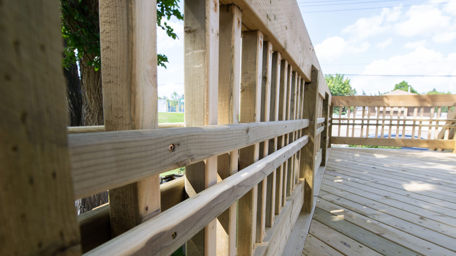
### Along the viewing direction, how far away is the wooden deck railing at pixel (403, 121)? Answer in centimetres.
474.8 centimetres

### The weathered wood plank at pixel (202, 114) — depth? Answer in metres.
0.851 metres

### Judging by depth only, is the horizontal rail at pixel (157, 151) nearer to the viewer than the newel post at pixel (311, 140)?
yes

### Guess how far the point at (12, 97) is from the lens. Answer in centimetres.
50.3 centimetres

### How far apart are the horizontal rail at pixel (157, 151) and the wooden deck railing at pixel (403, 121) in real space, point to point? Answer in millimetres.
4832 millimetres

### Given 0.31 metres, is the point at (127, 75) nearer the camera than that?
no

